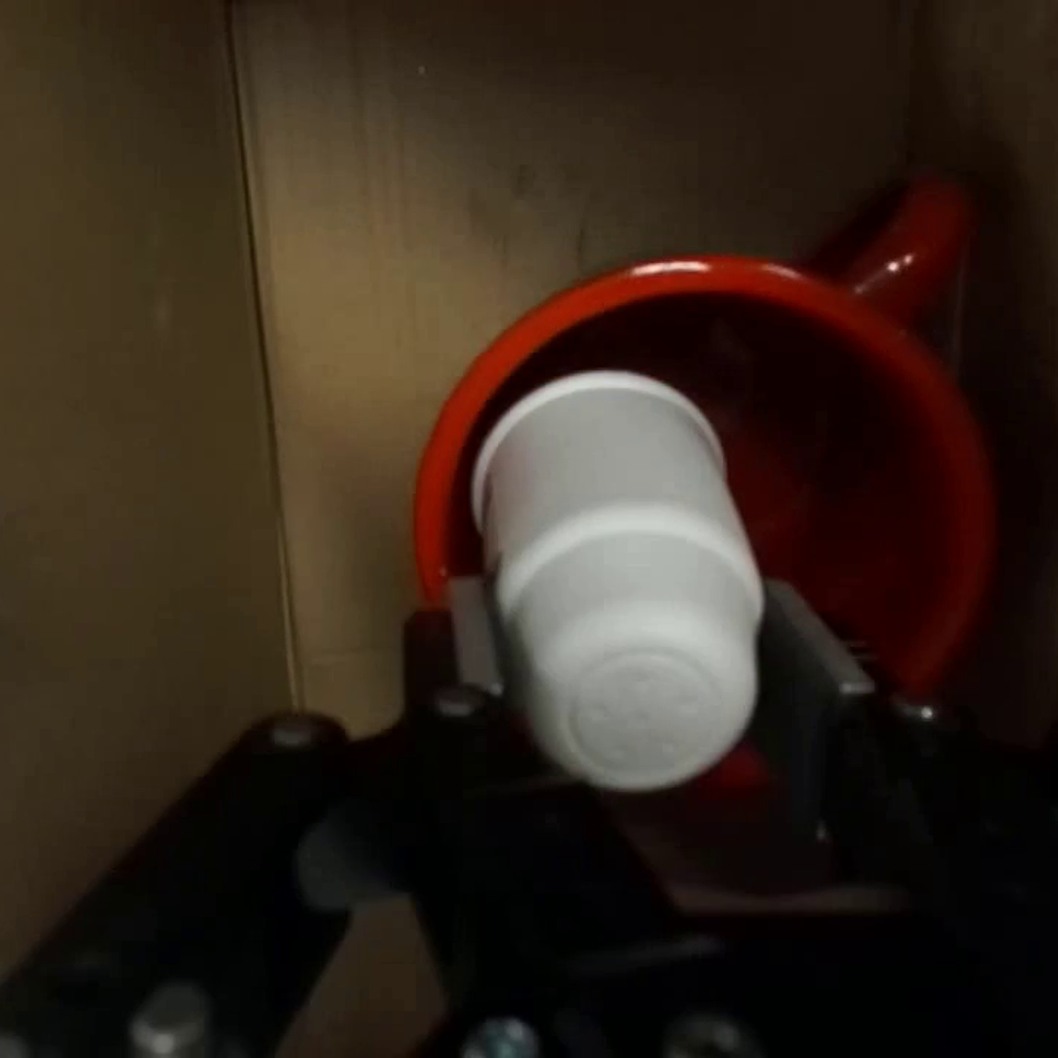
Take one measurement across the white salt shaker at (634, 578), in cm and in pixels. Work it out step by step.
Real span ≈ 3.6 cm
Opposite edges: (495, 605), (754, 556)
Span in the image = sqrt((754 - 495)^2 + (605 - 556)^2) = 264 px
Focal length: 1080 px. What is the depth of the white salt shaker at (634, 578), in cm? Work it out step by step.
Distance from the camera = focal length * real span / span in the image = 1080 * 3.6 / 264 = 14.7 cm
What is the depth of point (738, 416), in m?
0.227
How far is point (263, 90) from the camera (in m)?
0.238
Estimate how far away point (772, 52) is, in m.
0.220
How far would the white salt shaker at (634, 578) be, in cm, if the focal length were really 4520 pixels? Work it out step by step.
Distance from the camera = focal length * real span / span in the image = 4520 * 3.6 / 264 = 61.6 cm
